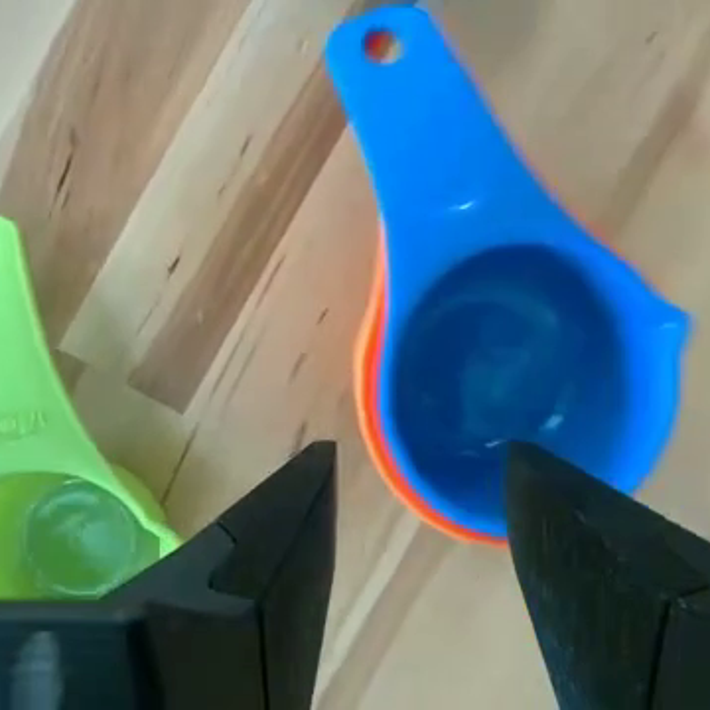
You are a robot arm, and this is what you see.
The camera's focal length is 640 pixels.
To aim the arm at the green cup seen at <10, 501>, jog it 0.114m left and 0.045m down.
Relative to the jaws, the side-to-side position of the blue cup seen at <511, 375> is 0.032m right.
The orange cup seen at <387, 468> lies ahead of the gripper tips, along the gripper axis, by 0.044m.
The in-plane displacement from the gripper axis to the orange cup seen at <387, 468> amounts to 0.006m left and 0.024m down.
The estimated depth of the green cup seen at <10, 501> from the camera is 0.183m.
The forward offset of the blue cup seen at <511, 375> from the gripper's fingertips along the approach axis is 0.083m.
